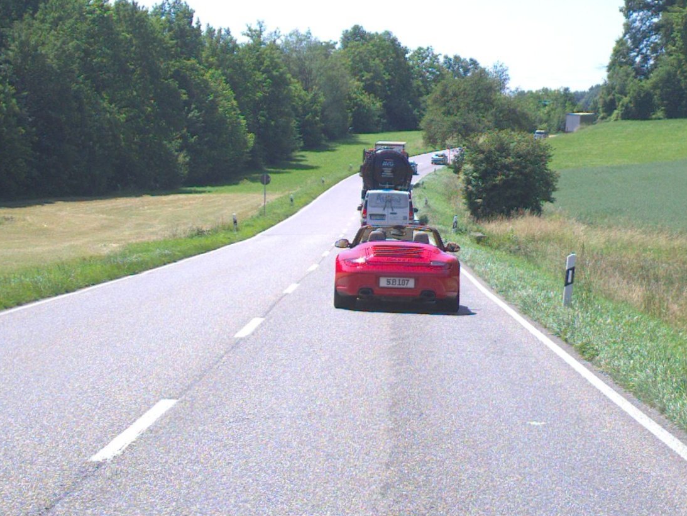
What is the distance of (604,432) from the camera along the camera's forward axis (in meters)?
15.3

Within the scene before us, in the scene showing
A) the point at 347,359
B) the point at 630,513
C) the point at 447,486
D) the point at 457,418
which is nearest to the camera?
the point at 630,513

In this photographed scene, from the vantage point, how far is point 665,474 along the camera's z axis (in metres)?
12.9

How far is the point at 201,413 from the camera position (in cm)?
1574

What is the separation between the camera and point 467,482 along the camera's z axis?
12006 millimetres

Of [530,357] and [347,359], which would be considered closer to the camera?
[347,359]

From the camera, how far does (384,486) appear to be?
1180cm

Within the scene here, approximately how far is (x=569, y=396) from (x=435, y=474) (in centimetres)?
591

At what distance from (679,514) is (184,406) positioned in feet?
19.6

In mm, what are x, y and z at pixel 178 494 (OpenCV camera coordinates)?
(-869, 1231, 11376)

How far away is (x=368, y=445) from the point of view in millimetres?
13986

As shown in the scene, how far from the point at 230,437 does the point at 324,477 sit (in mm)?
2136

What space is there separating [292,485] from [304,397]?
17.8 ft

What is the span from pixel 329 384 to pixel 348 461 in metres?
5.60

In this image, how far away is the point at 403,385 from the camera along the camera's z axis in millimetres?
18715

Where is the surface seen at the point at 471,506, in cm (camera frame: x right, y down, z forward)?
(66, 126, 1106)

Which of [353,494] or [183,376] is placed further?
[183,376]

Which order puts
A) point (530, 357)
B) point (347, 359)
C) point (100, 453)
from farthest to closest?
point (530, 357), point (347, 359), point (100, 453)

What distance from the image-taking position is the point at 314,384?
60.9 ft

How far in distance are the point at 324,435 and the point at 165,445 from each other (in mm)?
1249

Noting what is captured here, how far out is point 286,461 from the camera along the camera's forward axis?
42.7ft

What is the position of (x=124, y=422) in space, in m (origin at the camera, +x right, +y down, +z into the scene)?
(-1.52, 1.13, 15.00)

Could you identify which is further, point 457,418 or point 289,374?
point 289,374
